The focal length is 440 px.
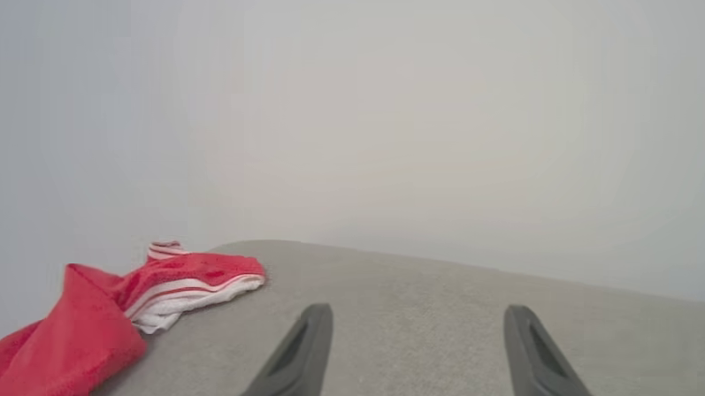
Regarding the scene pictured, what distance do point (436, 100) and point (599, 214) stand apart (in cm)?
25.2

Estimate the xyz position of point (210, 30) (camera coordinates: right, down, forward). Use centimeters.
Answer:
(-21.5, -25.4, 75.8)

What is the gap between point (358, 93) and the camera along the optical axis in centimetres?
64.8

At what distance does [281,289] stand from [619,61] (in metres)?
0.432

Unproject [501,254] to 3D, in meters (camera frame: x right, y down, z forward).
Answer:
(0.211, 0.077, 0.596)

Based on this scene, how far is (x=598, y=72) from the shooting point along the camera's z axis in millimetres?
463

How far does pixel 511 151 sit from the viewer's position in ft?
1.795

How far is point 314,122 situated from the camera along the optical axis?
0.708m

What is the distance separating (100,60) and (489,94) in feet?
2.378

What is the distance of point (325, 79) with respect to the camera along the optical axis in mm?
669

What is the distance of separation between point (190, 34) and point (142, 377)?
0.580 meters

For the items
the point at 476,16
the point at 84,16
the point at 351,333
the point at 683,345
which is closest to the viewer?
the point at 683,345

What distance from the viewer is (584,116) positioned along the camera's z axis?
0.485 meters

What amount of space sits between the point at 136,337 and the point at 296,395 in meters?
0.384

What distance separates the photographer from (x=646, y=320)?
278 mm

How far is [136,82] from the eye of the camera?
905 mm

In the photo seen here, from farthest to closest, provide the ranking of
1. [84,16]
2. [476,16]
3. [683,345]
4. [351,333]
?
1. [84,16]
2. [476,16]
3. [351,333]
4. [683,345]

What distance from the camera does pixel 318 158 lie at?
0.725m

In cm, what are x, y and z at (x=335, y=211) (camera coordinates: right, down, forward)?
(-2.7, 2.3, 74.0)

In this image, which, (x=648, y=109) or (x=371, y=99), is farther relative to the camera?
(x=371, y=99)

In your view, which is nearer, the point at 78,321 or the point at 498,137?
the point at 78,321

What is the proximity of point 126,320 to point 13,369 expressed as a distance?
0.114 metres

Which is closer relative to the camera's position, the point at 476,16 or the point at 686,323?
the point at 686,323
